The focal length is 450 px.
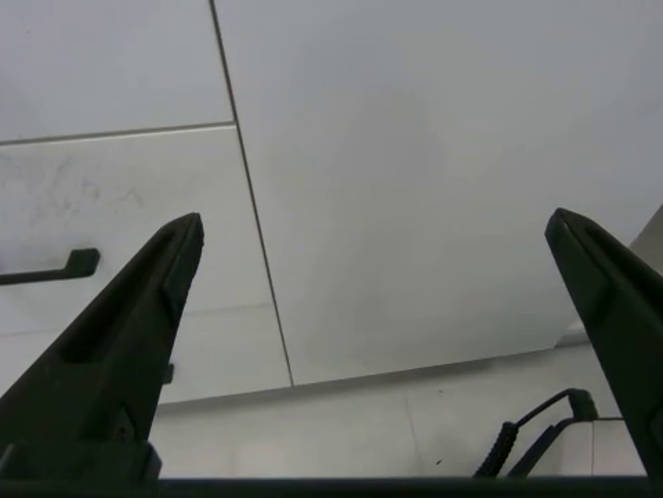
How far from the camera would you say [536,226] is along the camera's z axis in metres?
0.43

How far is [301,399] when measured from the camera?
0.74 metres

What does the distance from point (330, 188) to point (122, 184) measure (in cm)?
15.4

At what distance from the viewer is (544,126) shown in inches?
13.40

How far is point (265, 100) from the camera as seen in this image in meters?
0.29

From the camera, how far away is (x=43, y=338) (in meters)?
0.48

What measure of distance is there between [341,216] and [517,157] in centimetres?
15.1

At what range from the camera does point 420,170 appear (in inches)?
14.08

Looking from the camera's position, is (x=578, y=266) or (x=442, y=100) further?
(x=442, y=100)

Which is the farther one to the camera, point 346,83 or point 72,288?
point 72,288

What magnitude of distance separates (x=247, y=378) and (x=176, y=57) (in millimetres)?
435

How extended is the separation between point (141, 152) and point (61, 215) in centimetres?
9.4

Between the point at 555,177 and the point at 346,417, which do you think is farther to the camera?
the point at 346,417

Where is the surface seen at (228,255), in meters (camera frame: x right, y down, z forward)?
(-0.092, 0.006, 0.408)

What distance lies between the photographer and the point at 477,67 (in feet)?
0.97

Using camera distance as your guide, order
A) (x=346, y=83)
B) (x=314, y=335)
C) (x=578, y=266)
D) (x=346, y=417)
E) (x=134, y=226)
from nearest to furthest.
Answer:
(x=578, y=266), (x=346, y=83), (x=134, y=226), (x=314, y=335), (x=346, y=417)

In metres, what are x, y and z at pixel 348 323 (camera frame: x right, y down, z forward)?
(0.020, 0.085, 0.521)

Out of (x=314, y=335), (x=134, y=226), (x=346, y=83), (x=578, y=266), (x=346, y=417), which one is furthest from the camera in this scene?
(x=346, y=417)

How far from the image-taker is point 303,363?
0.58m

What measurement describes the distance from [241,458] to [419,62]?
62.0 centimetres

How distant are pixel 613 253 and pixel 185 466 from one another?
72.0 centimetres

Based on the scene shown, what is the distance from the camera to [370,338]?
1.817ft

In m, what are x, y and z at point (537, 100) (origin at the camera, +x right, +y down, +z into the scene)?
(0.149, -0.107, 0.321)
